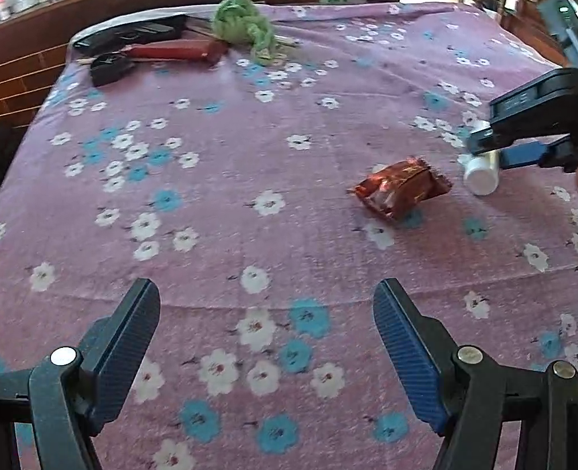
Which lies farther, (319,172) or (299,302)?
(319,172)

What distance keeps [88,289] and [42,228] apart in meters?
0.08

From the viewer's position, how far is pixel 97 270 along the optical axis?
22.3 centimetres

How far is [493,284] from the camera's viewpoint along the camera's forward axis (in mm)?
217

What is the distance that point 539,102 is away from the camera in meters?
0.16

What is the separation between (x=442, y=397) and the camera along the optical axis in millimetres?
68

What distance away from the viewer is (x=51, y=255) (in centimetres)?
22.7

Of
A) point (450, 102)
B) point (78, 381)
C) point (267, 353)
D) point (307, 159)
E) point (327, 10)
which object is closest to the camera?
point (78, 381)

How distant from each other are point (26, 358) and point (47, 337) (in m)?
0.02

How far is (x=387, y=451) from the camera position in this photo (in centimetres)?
15.6

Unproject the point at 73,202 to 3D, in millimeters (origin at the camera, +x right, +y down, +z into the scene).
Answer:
(-186, -24, 263)

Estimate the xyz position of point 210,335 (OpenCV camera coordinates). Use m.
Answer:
(-0.046, 0.060, 0.200)

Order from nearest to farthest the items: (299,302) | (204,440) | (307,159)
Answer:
(204,440) → (299,302) → (307,159)

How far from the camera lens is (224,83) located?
38.8 cm

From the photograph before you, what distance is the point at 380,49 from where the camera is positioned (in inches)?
18.34

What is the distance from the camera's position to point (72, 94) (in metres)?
0.38

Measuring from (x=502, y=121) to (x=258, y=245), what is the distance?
0.19 metres

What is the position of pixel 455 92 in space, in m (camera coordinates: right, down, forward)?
(0.215, -0.174, 0.386)

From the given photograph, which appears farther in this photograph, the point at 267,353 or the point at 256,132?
the point at 256,132

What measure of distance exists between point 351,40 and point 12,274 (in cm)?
53.1

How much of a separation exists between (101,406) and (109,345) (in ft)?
0.06

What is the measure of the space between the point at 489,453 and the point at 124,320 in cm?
9.3

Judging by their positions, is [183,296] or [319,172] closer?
[183,296]
